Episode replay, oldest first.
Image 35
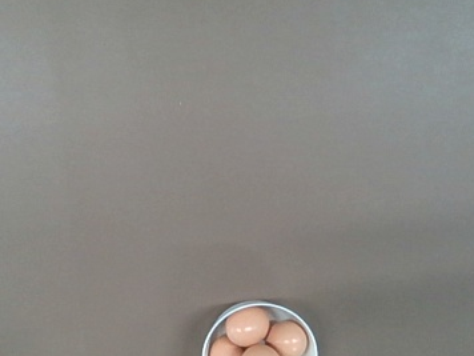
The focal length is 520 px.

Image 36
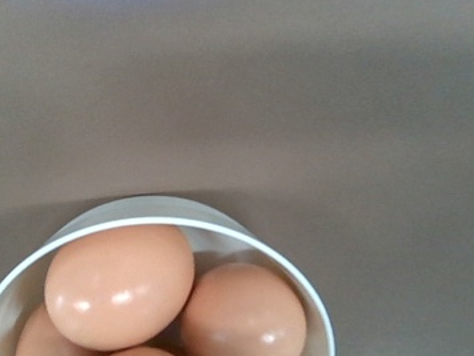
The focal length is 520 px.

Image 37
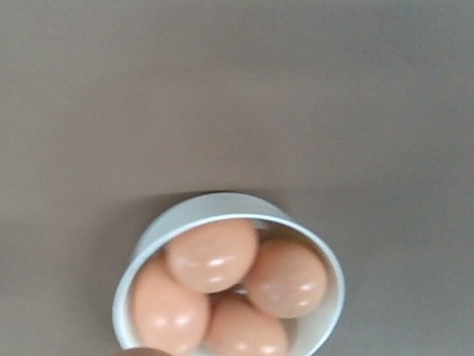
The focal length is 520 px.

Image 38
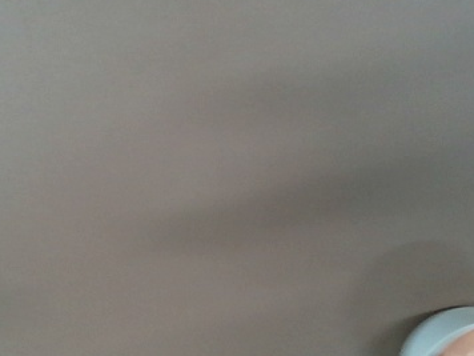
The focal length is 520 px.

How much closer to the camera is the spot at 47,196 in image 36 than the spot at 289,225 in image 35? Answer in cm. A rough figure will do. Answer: 38 cm
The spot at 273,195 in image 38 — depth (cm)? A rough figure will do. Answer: 41 cm
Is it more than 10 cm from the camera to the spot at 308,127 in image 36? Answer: yes
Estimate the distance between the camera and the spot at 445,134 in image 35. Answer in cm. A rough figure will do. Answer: 57 cm
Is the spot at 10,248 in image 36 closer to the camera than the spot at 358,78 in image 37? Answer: yes
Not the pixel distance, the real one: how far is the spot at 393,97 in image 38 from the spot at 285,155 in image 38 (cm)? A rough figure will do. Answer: 9 cm
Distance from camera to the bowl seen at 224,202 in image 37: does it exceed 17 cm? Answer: yes
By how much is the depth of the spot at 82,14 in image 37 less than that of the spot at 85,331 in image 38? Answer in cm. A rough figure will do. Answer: 18 cm
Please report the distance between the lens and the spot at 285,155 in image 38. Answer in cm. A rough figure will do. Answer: 40 cm
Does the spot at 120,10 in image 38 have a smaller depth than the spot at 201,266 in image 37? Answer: no
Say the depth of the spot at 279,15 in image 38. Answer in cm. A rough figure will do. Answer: 37 cm
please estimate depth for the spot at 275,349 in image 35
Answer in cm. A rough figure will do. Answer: 52 cm
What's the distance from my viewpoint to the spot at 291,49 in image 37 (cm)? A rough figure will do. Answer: 25 cm
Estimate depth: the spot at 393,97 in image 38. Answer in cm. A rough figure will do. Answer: 40 cm
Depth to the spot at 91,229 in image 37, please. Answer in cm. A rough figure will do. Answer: 28 cm
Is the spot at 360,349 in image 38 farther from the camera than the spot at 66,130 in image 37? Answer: yes
